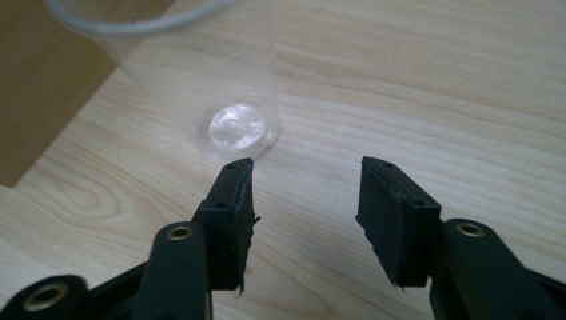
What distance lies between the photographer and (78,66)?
17.8cm

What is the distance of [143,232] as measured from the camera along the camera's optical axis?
0.14 meters

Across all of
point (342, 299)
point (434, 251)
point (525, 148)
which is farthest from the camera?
point (525, 148)

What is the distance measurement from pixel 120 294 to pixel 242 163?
0.05 meters

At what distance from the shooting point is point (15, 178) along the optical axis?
0.536 feet

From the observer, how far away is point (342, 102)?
17.0 centimetres

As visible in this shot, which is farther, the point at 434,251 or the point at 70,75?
the point at 70,75

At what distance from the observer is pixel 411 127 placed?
15.8 cm

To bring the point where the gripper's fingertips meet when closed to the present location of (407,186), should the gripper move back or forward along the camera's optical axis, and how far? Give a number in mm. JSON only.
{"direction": "back", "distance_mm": 37}

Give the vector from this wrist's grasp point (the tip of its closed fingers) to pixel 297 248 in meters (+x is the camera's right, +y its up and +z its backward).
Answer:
(-0.002, -0.035, -0.021)

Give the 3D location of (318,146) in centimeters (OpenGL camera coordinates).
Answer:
(1.9, 0.7, -15.8)

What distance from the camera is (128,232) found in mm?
145

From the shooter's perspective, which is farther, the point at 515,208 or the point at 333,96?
the point at 333,96

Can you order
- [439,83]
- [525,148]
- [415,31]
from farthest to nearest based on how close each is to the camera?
[415,31]
[439,83]
[525,148]

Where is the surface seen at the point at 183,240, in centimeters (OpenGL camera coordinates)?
(-2.2, -1.8, -6.4)

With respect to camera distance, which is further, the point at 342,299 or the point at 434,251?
the point at 342,299

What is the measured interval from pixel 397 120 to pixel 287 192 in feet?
0.24

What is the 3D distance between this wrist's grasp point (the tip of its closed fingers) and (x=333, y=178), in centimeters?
4.0

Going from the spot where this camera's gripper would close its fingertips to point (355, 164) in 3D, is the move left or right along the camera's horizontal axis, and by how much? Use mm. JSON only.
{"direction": "right", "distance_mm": 29}

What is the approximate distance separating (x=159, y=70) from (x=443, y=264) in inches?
3.45

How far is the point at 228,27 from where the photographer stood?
0.08m

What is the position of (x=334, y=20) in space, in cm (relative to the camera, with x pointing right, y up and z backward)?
(3.7, 9.8, -20.4)

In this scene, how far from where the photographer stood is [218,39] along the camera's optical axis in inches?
3.14

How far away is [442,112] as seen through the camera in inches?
6.33

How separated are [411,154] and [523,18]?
132 millimetres

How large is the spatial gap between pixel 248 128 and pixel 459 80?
0.13 m

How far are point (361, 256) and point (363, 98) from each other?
0.297 ft
